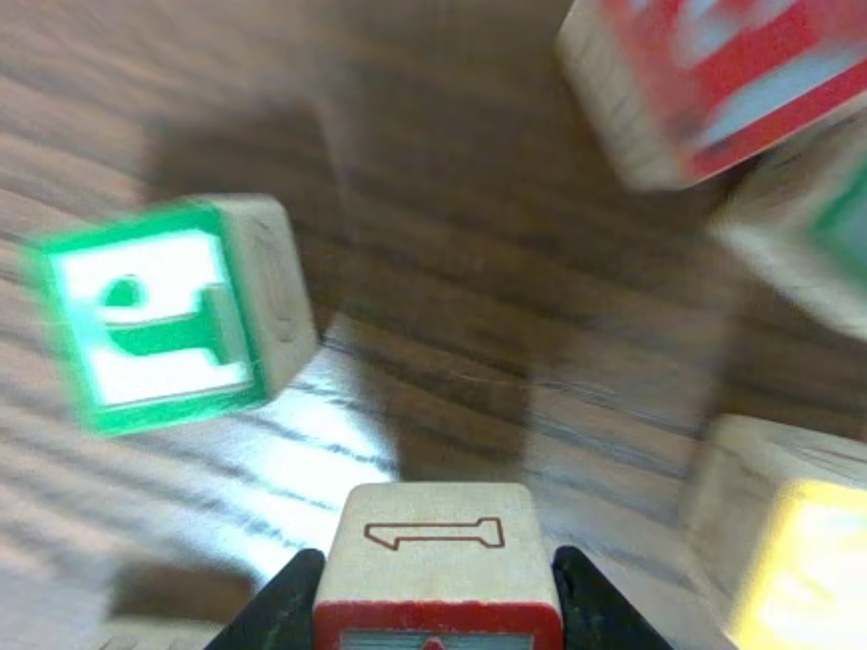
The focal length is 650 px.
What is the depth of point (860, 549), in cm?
9.4
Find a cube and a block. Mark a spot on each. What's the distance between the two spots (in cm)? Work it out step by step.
Cube: pixel (850, 565), depth: about 9.5 cm
Block: pixel (173, 295), depth: about 9.1 cm
Gap in the image plane: about 10.6 cm
Depth gap = 9.5 - 9.1 = 0.4 cm
Distance = sqrt(gap in the image plane^2 + depth gap^2) = sqrt(10.6^2 + 0.4^2) = 10.6 cm
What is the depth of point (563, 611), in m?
0.078
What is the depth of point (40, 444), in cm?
13.1
